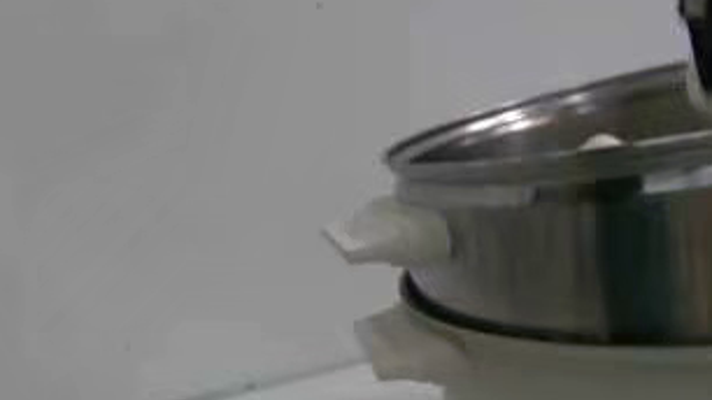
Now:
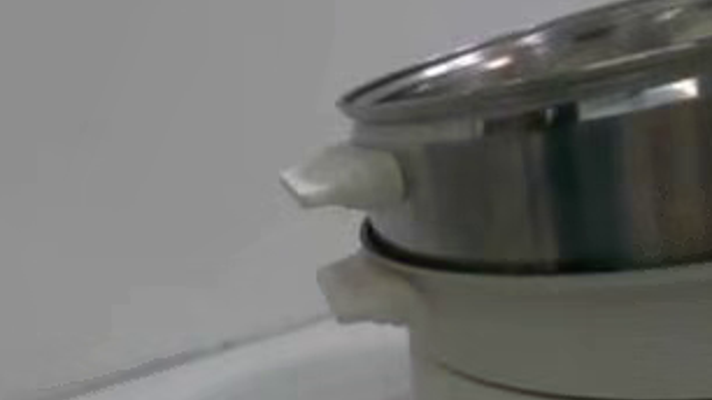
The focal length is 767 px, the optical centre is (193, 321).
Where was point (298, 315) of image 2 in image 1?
[325, 359]
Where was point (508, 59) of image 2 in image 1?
[553, 117]
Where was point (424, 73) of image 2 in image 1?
[469, 127]
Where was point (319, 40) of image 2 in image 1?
[355, 90]
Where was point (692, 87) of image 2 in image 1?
out of view
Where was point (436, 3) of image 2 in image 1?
[472, 57]
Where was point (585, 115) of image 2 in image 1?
[642, 189]
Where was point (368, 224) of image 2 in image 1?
[408, 278]
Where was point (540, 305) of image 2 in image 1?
[589, 375]
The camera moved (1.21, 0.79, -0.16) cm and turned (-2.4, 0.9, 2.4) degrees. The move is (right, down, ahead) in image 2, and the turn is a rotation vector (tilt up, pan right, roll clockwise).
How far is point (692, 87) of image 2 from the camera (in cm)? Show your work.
Same point in image 1: out of view, so can't triangulate
Depth ≈ 23.4 cm
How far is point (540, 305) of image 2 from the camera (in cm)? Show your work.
Same point in image 1: (589, 375)
Lens distortion: small
Without the rotation = (589, 375) rotated by (2.4, -0.9, -2.4) degrees = (574, 326)
Disparity in x = 574 - 540 = 34 px
Pixels from centre = 574 - 193 = 381 px
Depth = (focal length · move right - pixels from centre · move ahead) / disparity = (767 · 1.21 - 381 · (-0.16)) / 34 = (928.07 - (-60.96)) / 34 = 989.03 / 34 = 29.1 cm
